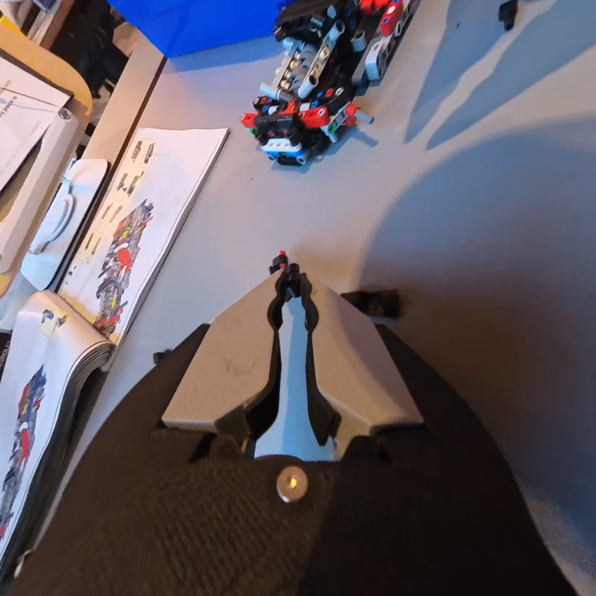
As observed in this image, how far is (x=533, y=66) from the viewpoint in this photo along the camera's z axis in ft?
0.481

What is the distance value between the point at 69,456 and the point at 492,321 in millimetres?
358

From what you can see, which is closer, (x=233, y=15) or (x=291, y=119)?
(x=291, y=119)

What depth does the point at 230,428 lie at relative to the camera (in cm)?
6.4

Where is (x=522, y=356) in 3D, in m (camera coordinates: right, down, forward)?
(0.096, 0.025, 0.115)

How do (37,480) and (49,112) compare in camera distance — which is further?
(49,112)

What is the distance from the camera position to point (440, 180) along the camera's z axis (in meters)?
0.154

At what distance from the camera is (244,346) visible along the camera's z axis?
0.086 metres

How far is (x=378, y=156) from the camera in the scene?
0.586 feet

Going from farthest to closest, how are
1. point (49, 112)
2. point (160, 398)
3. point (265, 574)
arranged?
point (49, 112), point (160, 398), point (265, 574)

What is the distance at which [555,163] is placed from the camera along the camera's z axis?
129mm

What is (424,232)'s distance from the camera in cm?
15.0

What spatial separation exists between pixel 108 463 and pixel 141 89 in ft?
1.904

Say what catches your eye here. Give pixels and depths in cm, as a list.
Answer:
- part-built car chassis [314,86]: 17.5 cm
- blue bin [191,14]: 30.8 cm

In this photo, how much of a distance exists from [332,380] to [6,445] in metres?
0.419

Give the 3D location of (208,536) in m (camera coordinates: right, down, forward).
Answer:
(-0.015, 0.039, 0.043)

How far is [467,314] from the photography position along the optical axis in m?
0.129

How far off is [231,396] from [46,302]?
0.373 meters
